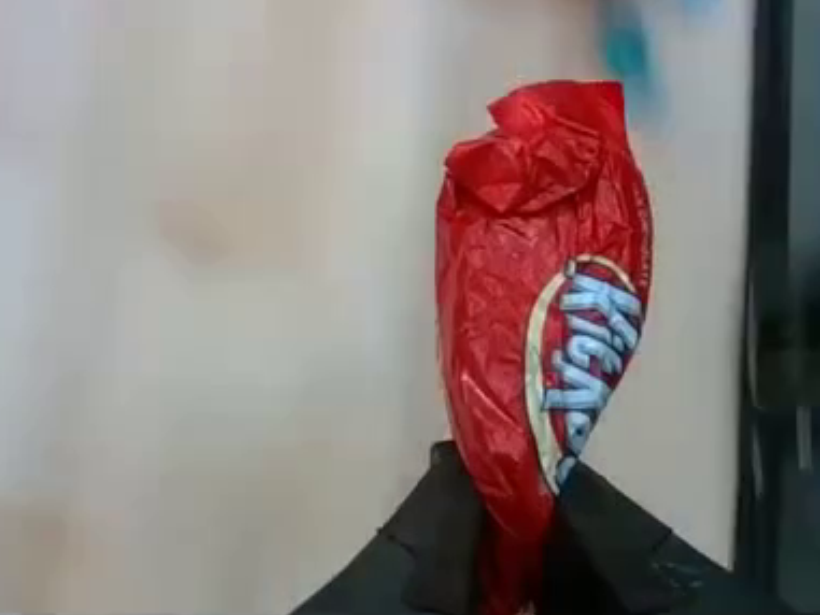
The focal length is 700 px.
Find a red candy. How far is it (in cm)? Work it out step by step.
Position in the image: (543, 252)
Edges: (444, 376), (618, 376)
Span in the image = 618 − 444 = 174 px
Real span ≈ 2.2 cm
Depth = focal length × real span / span in the image = 700 × 2.2 / 174 = 8.9 cm
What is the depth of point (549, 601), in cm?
8.1
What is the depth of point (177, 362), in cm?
22.8
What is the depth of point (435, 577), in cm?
6.5
